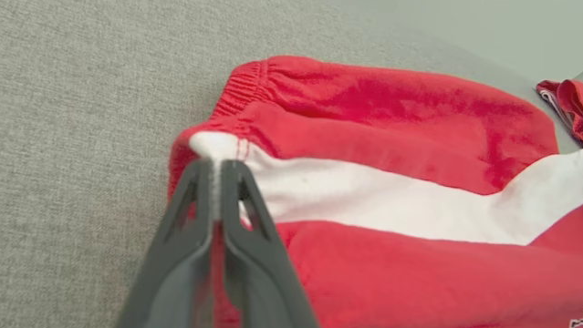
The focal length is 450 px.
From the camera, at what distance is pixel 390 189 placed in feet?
0.783

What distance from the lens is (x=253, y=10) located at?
1.017 feet

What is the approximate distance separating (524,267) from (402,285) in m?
0.085

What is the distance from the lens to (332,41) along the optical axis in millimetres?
344

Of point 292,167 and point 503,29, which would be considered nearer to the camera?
point 292,167

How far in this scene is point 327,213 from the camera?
0.670 feet

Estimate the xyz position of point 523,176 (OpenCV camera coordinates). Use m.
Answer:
(0.136, 0.007, 0.296)

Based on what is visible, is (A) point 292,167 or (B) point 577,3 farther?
(B) point 577,3

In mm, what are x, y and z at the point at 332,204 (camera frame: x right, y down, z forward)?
(18, 18, 209)

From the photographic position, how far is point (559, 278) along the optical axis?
0.810ft

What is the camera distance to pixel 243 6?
1.005 ft

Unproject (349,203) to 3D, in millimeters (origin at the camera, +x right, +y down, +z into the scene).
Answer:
(26, 18, 217)

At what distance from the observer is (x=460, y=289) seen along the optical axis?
0.199 meters

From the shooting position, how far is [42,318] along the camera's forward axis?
0.437ft

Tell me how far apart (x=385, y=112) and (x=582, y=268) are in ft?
0.429

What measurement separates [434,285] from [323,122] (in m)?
0.087

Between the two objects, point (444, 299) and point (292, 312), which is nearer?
point (292, 312)

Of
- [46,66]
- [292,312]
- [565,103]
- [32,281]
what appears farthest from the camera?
[565,103]

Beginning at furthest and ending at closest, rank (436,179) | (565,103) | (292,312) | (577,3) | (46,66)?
(577,3), (565,103), (436,179), (46,66), (292,312)

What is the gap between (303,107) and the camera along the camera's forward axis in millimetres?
236

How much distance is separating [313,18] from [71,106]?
0.741ft

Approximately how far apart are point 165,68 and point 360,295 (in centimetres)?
14.3

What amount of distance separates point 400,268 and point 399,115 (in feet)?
0.404
